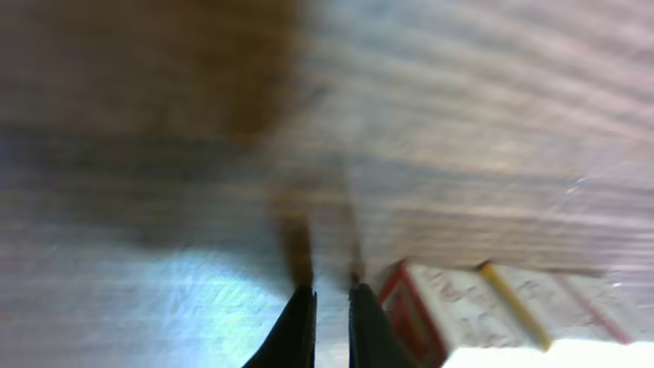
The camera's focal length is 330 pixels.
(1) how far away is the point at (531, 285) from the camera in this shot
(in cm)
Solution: 10.4 cm
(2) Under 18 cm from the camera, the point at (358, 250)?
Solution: Yes
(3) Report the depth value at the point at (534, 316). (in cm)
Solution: 9.0 cm
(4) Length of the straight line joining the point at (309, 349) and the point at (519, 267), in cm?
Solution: 7.9 cm
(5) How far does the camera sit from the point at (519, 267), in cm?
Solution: 11.2 cm
